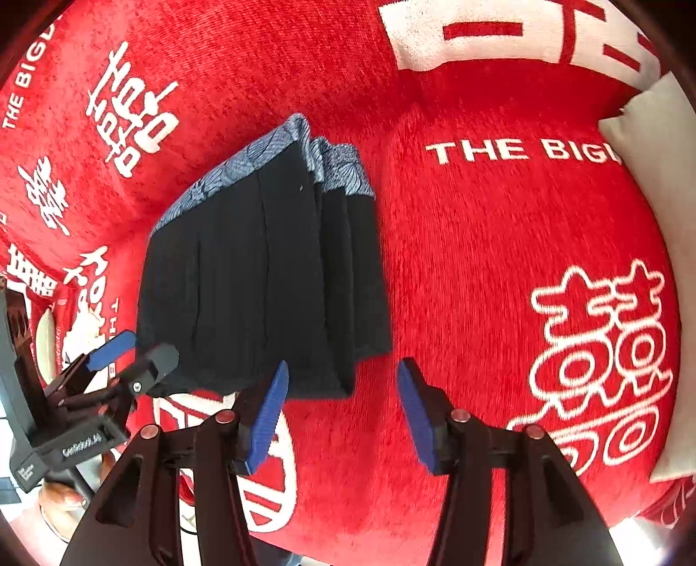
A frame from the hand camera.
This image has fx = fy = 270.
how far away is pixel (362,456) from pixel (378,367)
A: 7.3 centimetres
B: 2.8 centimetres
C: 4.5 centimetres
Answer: A: 7.3 centimetres
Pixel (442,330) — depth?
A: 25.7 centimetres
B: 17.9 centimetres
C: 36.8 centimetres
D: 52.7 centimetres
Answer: B: 17.9 centimetres
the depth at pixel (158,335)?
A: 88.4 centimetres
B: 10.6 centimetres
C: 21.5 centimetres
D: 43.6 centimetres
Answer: C: 21.5 centimetres
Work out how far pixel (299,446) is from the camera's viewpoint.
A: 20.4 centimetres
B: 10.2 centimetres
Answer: A: 20.4 centimetres
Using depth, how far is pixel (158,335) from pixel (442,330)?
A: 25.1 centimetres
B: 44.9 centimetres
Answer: A: 25.1 centimetres
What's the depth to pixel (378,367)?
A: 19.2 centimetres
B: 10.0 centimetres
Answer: A: 19.2 centimetres
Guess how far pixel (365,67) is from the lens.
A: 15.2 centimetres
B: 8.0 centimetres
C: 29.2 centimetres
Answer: A: 15.2 centimetres
